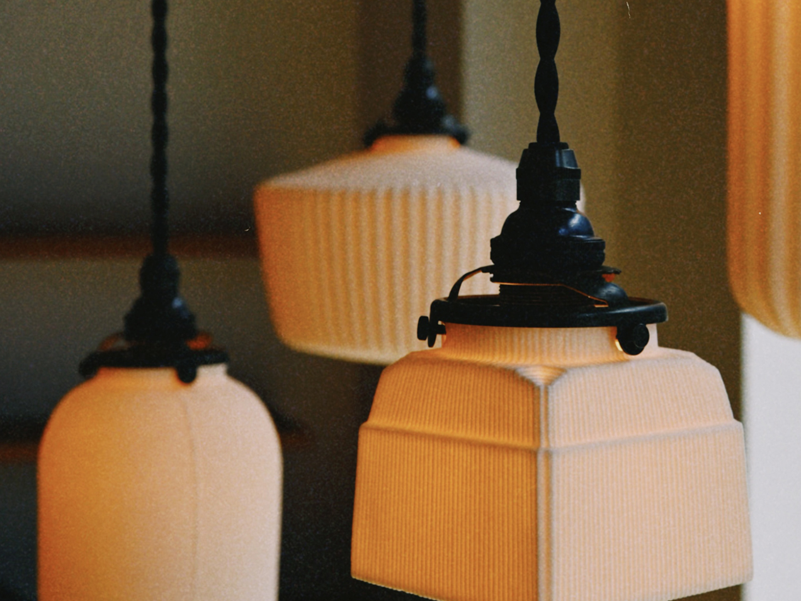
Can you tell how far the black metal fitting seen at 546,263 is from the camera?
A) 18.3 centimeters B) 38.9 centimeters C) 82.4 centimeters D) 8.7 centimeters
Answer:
C)
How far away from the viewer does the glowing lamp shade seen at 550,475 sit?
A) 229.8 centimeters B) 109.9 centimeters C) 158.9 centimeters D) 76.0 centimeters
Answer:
D)
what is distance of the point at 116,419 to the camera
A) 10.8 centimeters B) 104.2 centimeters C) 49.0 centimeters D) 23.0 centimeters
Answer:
B)
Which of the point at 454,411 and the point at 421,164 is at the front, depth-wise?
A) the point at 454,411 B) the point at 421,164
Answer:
A)
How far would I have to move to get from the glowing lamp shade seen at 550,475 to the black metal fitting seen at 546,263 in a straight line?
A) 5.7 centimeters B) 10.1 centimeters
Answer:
B)
